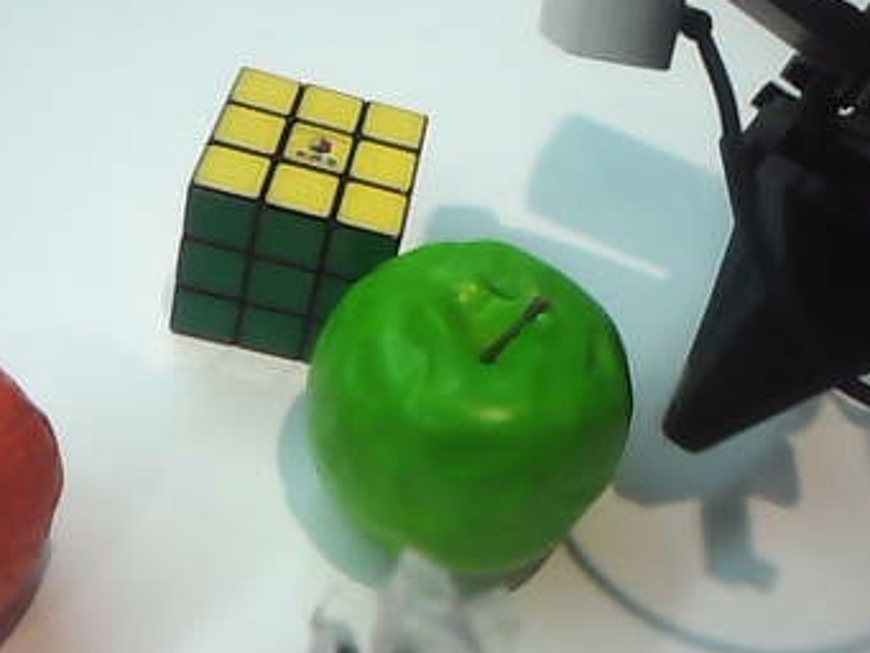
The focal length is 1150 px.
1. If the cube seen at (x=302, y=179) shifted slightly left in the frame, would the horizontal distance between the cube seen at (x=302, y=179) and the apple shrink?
no
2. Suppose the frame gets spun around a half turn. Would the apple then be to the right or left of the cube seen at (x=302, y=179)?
left
